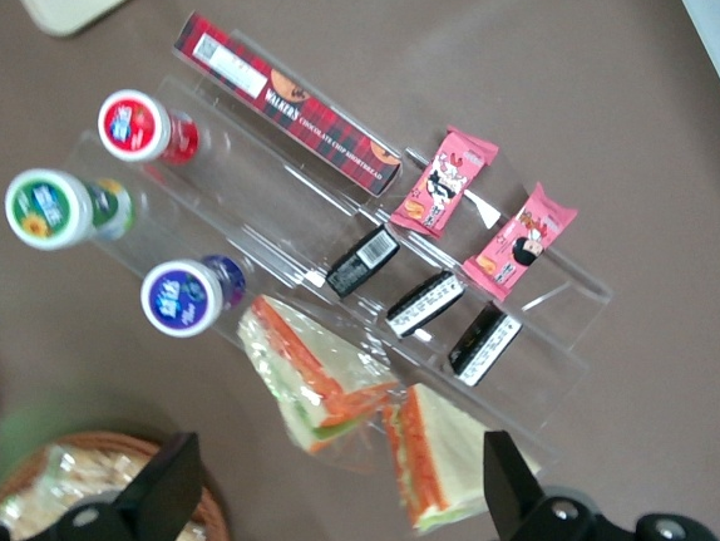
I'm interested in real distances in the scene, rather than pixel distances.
Between the spot at pixel (562, 20) and the spot at pixel (213, 146), the distance is forty-two centimetres.
The actual distance between the spot at pixel (523, 294) and the spot at pixel (186, 465) is close to fifty centimetres.
The z-distance from the camera to the spot at pixel (612, 506) is fifty-nine centimetres.
